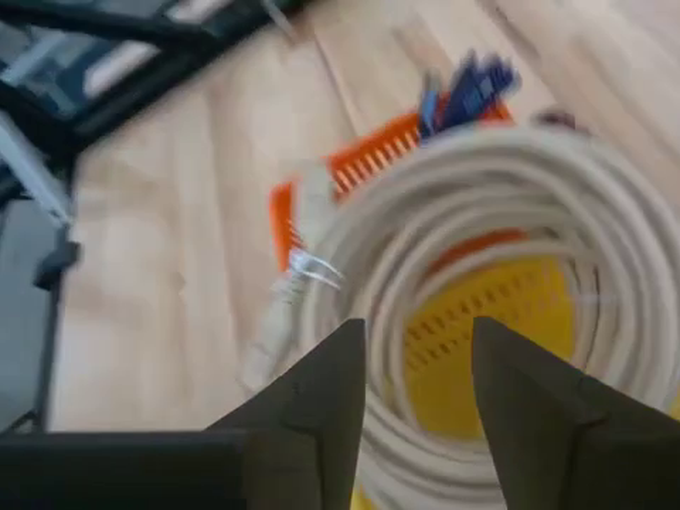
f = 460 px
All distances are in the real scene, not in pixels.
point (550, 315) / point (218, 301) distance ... 24.6cm
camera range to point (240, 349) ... 33.3cm
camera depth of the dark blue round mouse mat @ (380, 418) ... not in view
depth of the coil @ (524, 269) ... 19.9cm
